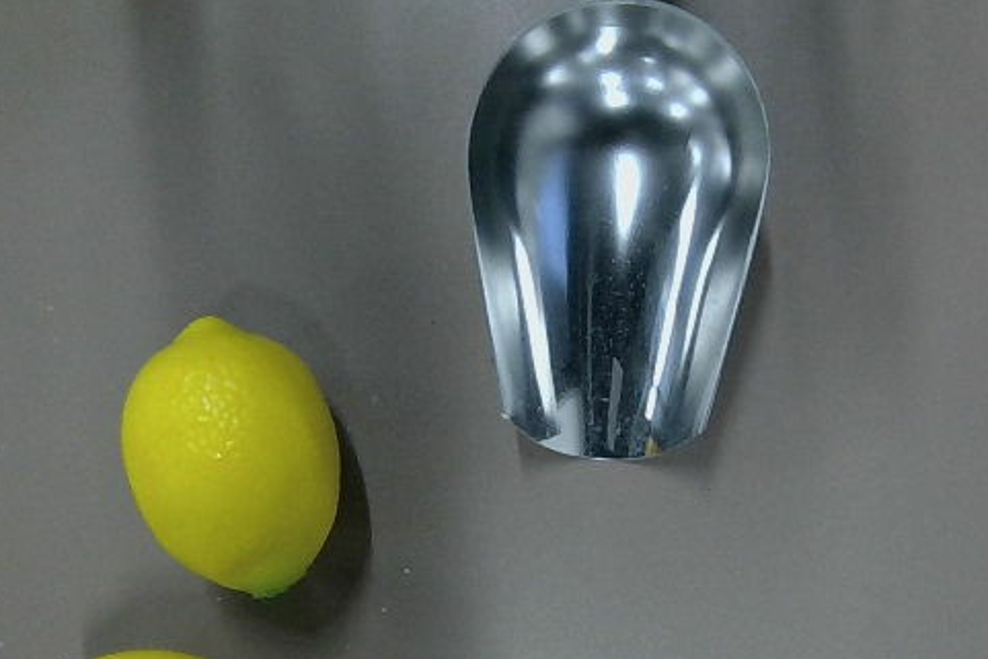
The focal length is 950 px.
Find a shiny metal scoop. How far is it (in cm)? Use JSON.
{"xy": [621, 132], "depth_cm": 30.8}
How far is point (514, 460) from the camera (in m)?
0.35
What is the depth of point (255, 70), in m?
0.35
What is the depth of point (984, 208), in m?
0.34
